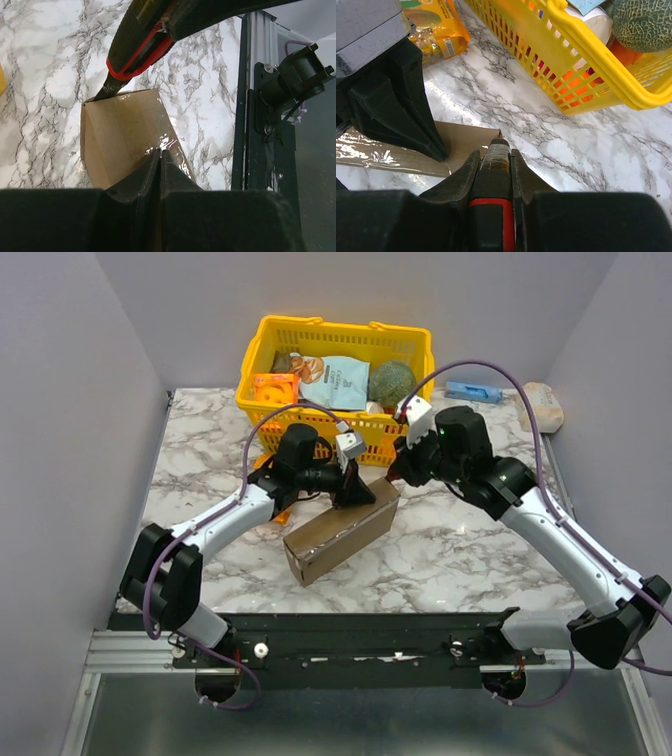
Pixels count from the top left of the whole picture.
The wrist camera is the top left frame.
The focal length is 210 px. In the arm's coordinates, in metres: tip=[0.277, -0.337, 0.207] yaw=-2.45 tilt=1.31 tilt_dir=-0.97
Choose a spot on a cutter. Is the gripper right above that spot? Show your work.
Cutter: pixel (137, 49)
Spot straight below the gripper: (126, 189)
Gap right in the image ≈ -0.030 m (measured parallel to the ground, though from here the point appears right of the landing spot)
Gap up in the image ≈ 0.035 m
Image right, in the arm's axes = (cos(yaw), sin(yaw)) = (cos(-2.45), sin(-2.45)) = (-0.770, -0.638)
Image up, in the arm's axes = (-sin(yaw), cos(yaw)) = (0.638, -0.770)
Move = gap right × image right + gap up × image up = -0.030 × (-0.770, -0.638) + 0.035 × (0.638, -0.770) = (0.045, -0.008) m
Goal = tip + move = (0.277, -0.337) + (0.045, -0.008) = (0.322, -0.345) m
Distance to move = √(0.045² + (-0.008)²) = 0.046 m
Lined up (within 0.02 m)? 0.046 ≥ 0.02, so no
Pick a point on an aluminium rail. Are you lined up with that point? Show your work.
Aluminium rail: pixel (251, 78)
Spot straight below the gripper: (126, 189)
Gap right in the image ≈ 0.284 m
Gap up in the image ≈ 0.272 m
Image right, in the arm's axes = (cos(yaw), sin(yaw)) = (cos(-2.45), sin(-2.45)) = (-0.770, -0.638)
Image up, in the arm's axes = (-sin(yaw), cos(yaw)) = (0.638, -0.770)
Move = gap right × image right + gap up × image up = 0.284 × (-0.770, -0.638) + 0.272 × (0.638, -0.770) = (-0.045, -0.391) m
Goal = tip + move = (0.277, -0.337) + (-0.045, -0.391) = (0.232, -0.728) m
Distance to move = √((-0.045)² + (-0.391)²) = 0.394 m
Lined up (within 0.02 m)? 0.394 ≥ 0.02, so no
